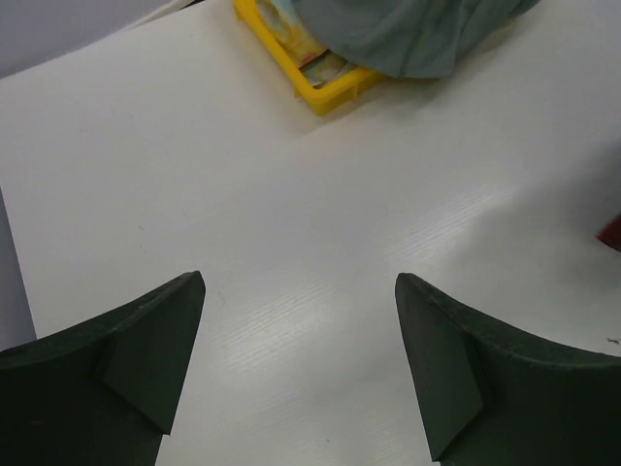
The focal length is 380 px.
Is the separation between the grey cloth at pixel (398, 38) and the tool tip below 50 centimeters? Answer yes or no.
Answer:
Yes
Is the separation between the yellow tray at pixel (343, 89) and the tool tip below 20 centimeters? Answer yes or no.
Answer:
No
